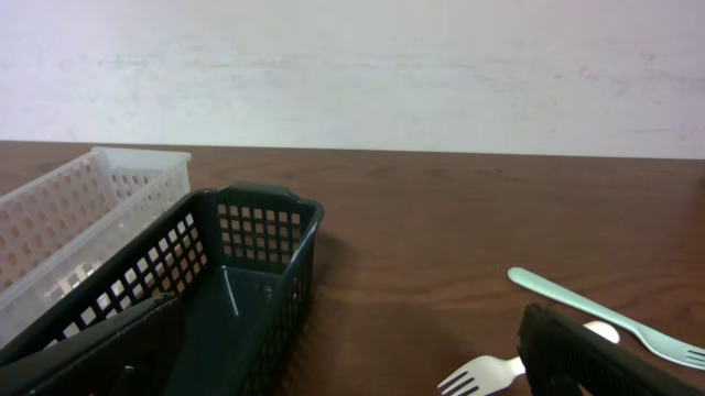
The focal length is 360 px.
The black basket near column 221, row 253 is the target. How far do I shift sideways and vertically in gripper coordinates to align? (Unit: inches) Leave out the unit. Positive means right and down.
[-4.9, 4.8]
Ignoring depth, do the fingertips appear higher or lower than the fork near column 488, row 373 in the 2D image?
higher
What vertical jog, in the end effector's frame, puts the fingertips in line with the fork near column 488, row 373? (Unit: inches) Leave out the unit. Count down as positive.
6.2
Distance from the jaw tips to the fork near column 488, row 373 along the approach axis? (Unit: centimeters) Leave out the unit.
11.4
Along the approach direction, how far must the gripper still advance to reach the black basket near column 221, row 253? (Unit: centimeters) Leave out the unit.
21.9
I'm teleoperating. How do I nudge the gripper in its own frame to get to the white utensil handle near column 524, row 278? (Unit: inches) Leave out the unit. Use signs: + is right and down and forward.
[6.6, 5.7, 8.2]
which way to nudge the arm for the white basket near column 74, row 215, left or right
left
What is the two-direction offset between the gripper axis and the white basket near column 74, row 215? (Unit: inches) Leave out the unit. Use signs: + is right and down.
[-11.5, 4.0]
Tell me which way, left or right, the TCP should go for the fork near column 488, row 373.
right
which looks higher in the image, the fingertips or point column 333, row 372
the fingertips
